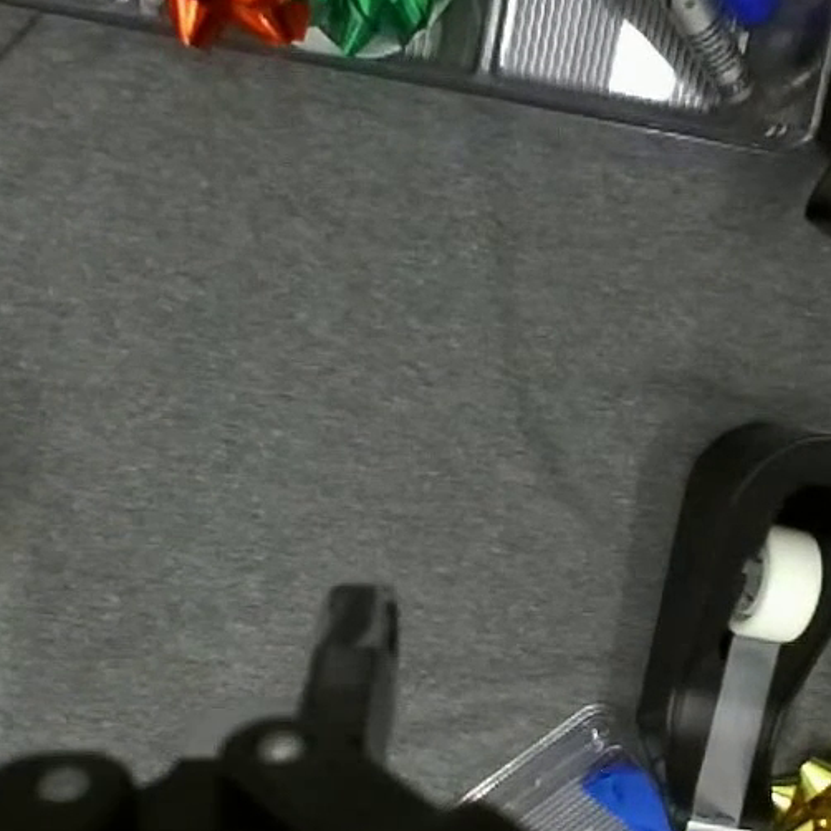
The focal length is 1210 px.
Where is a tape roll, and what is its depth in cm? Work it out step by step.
Pixel: (778, 600)
Endpoints: (765, 641), (800, 532)
Size in pixels = √((800 - 765)² + (641 - 532)²) = 114 px
Physical size ≈ 4.2 cm
Depth = focal length · physical size / size in pixels = 1210 · 4.2 / 114 = 44.6 cm
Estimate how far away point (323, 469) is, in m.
0.464
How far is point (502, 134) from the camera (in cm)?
44.0
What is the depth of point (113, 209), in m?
0.426
